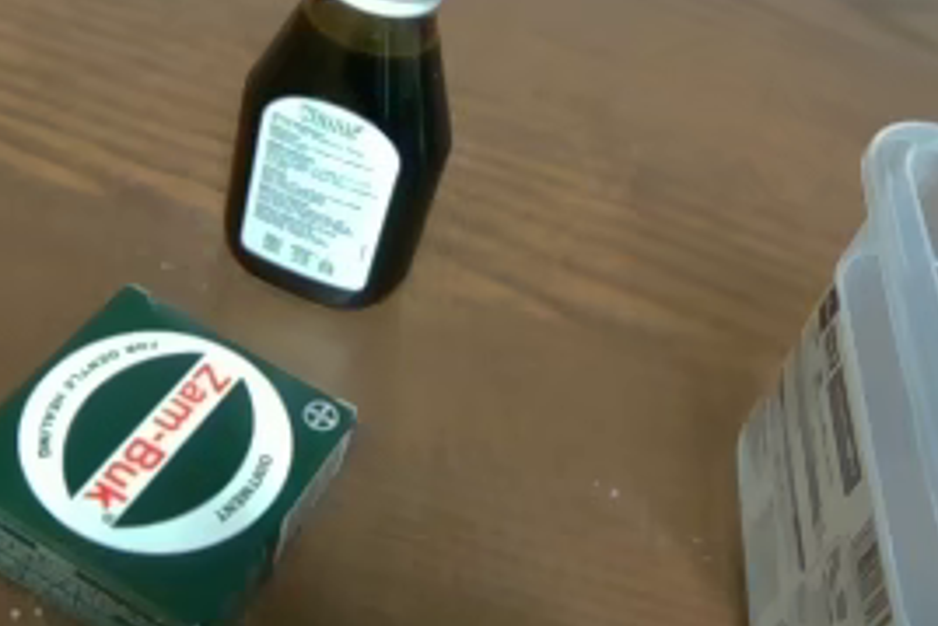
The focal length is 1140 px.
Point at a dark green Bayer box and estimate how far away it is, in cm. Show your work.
Position in the image: (127, 491)
Opposite edges: (53, 607), (216, 338)
Span in pixels = √((216 - 53)² + (607 - 338)²) = 315 px
Actual span ≈ 6.5 cm
Depth = focal length × actual span / span in pixels = 1140 × 6.5 / 315 = 23.5 cm
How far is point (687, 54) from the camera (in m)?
0.45
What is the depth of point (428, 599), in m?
0.26
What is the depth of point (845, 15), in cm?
50.0
